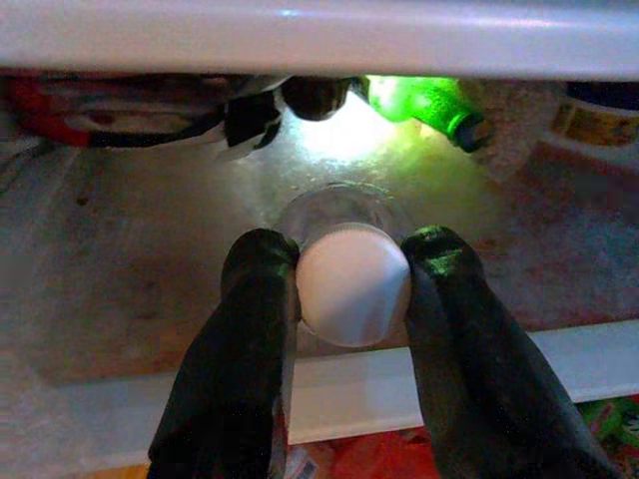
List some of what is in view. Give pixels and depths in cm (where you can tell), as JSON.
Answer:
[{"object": "clear bottle", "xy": [334, 205]}, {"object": "white cap", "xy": [354, 283], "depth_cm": 8.8}, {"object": "green bottle", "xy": [424, 101], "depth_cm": 35.3}]

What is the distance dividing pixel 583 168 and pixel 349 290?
349 millimetres

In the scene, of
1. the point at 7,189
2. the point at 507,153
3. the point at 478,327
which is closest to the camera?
the point at 478,327

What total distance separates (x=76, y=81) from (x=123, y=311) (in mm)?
188

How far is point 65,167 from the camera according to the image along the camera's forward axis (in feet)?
0.990

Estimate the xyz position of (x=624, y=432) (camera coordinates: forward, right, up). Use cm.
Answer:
(29.2, 22.2, -14.3)

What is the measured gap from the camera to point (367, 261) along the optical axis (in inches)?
3.45

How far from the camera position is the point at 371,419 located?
175 millimetres

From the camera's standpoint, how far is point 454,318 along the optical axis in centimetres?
6.9

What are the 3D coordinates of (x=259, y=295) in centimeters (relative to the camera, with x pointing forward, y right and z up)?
(7.3, -1.1, -1.0)

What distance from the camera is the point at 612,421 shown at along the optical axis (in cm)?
28.9

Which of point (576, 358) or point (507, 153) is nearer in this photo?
point (576, 358)

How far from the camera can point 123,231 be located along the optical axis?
0.264m

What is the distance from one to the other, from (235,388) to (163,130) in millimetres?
293

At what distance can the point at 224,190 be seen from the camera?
0.301 meters

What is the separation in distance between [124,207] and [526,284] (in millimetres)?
272

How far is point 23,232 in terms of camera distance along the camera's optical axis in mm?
253
